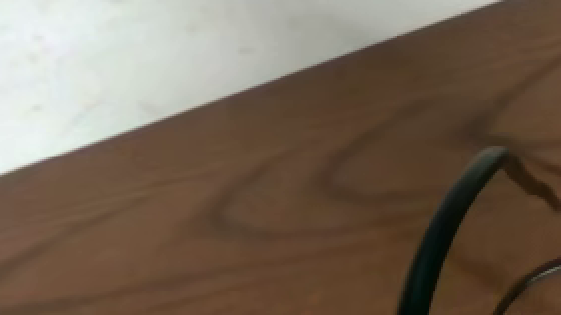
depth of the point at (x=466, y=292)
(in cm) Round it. Approximately 40 centimeters
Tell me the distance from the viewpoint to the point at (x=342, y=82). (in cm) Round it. Approximately 50 centimeters
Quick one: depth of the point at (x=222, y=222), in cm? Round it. Approximately 48 centimeters
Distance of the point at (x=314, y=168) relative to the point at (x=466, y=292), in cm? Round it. Approximately 14 centimeters
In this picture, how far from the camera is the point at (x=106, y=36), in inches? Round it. Approximately 18 inches
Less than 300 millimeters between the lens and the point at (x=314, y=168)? No
